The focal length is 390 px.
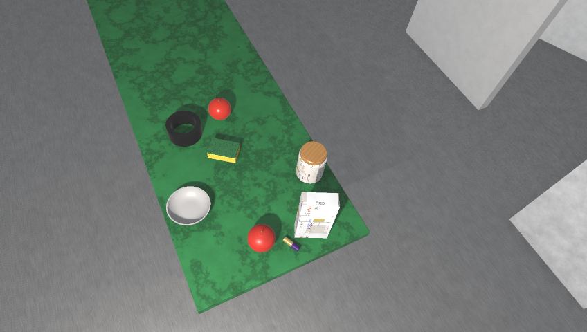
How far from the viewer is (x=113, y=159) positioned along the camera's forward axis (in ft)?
7.365

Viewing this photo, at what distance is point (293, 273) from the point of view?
1.982 m

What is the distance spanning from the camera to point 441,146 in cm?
251.4

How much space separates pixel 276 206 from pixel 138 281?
1.126 metres

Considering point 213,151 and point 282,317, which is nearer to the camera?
point 213,151

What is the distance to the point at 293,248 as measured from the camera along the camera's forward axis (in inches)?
41.69

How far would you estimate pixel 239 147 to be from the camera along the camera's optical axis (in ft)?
3.990

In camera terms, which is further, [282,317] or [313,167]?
[282,317]

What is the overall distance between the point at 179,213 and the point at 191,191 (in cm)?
6.8

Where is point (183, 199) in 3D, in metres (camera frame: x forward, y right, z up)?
(1.109, -0.311, -0.095)

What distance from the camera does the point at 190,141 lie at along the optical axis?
1.200 m

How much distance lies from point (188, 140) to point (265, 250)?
42.4 centimetres

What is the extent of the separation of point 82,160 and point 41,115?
1.464 feet

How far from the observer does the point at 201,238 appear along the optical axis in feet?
3.468

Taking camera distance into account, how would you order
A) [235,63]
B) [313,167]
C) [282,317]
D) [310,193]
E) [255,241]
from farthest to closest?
[282,317]
[235,63]
[313,167]
[255,241]
[310,193]

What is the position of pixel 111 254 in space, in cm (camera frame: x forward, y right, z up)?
(195.1, -90.9, -44.0)

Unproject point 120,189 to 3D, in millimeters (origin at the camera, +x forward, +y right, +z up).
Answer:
(2146, -946, -131)

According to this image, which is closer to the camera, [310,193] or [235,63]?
[310,193]

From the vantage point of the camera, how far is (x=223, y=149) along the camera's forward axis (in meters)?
1.181

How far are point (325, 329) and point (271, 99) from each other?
3.756ft

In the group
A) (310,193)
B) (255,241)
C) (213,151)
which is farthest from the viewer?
(213,151)

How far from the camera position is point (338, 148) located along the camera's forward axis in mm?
2431

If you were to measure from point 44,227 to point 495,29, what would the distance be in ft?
9.095
